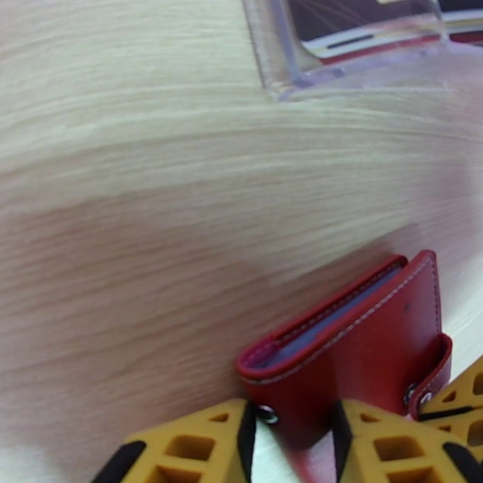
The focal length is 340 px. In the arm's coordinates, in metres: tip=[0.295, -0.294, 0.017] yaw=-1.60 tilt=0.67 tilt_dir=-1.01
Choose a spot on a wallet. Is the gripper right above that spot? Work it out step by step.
Wallet: at (371, 345)
Where the gripper would land: (296, 410)
Offset right in the image ≈ 0.023 m
Offset up in the image ≈ 0.018 m
Image right, in the arm's axes = (cos(yaw), sin(yaw)) = (cos(-1.60), sin(-1.60)) = (-0.029, -1.000)
Image up, in the arm's axes = (-sin(yaw), cos(yaw)) = (1.000, -0.029)
Move = offset right · image right + offset up · image up = 0.023 · (-0.029, -1.000) + 0.018 · (1.000, -0.029) = (0.017, -0.024) m
New position = tip + move = (0.295, -0.294) + (0.017, -0.024) = (0.312, -0.318) m
Length of the move = √(0.017² + (-0.024)²) = 0.029 m
Lined up (within 0.02 m)? 0.029 ≥ 0.02, so no
